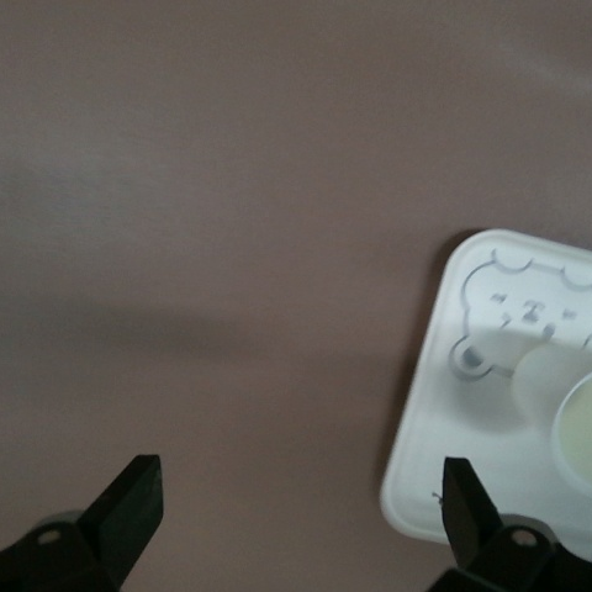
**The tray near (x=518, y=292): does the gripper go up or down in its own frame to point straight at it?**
Up.

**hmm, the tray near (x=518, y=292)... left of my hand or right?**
Right.

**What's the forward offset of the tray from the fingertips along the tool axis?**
About 0.16 metres.

